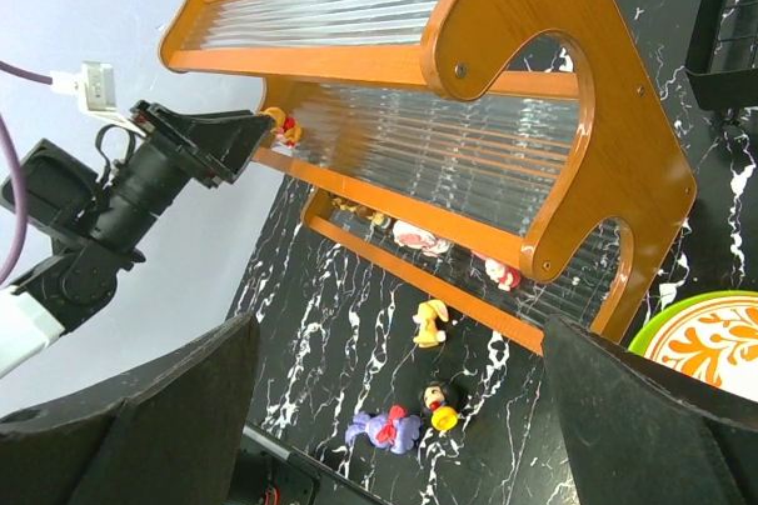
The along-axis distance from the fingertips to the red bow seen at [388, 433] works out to 10.2 centimetres.
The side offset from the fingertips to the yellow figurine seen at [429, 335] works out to 2.8 centimetres right.
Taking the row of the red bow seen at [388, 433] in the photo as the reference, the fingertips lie above it.
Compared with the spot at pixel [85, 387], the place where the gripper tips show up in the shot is higher.
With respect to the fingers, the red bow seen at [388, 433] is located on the left.
